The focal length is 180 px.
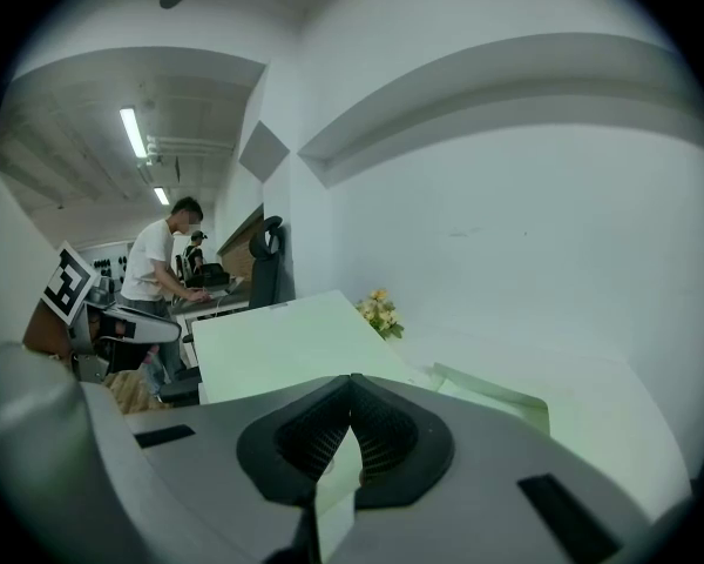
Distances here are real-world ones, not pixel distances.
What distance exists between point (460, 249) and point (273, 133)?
0.857 m

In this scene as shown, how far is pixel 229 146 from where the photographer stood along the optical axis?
1.983 m

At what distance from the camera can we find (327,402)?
3.12 inches

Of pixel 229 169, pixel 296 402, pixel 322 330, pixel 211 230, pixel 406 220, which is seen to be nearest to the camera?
pixel 296 402

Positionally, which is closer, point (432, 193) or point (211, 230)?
point (432, 193)

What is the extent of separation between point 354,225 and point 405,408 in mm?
706

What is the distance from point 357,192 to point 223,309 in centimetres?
108.2

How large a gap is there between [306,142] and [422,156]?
475 millimetres

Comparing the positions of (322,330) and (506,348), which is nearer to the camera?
(322,330)

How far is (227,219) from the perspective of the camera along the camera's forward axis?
2473 millimetres

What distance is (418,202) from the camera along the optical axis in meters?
0.508

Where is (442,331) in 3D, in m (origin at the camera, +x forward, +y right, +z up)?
(0.495, 0.278, -0.150)

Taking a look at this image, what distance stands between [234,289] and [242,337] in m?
1.281

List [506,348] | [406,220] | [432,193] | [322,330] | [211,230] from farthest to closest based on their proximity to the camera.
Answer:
1. [211,230]
2. [406,220]
3. [432,193]
4. [506,348]
5. [322,330]

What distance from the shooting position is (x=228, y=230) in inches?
96.10

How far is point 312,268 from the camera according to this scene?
2.605 feet

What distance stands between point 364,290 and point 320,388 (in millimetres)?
630

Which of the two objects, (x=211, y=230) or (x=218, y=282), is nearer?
(x=218, y=282)

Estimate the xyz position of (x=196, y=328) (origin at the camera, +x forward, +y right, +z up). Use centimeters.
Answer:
(22.4, -24.8, -7.2)

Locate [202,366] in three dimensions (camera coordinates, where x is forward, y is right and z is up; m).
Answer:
(0.188, -0.208, -0.115)

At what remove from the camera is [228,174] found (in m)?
2.327

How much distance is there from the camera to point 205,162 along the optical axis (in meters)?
2.399

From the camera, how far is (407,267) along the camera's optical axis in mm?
565
